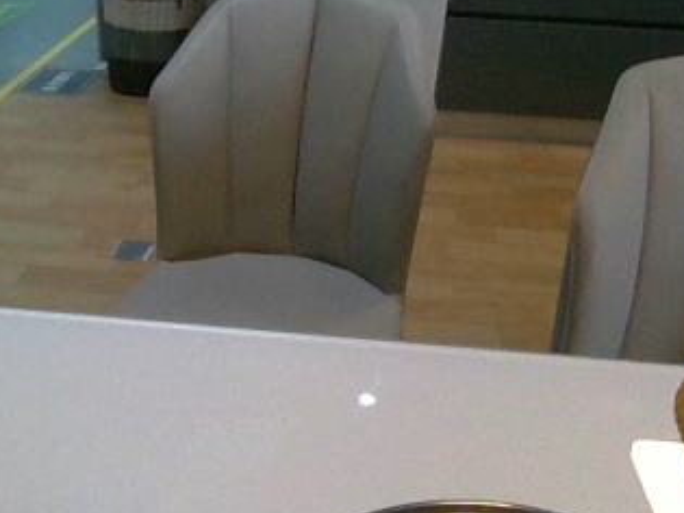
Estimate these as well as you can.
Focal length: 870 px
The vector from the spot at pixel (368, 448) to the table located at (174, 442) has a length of 15 cm.
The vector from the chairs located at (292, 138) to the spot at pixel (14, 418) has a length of 93 cm.
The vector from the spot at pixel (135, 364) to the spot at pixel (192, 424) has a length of 10 cm.
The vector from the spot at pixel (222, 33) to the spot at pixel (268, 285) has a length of 42 cm.
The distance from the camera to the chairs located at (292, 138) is 152 cm.
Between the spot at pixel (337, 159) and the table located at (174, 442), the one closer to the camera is the table located at (174, 442).
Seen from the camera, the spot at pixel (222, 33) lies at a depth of 145 cm.
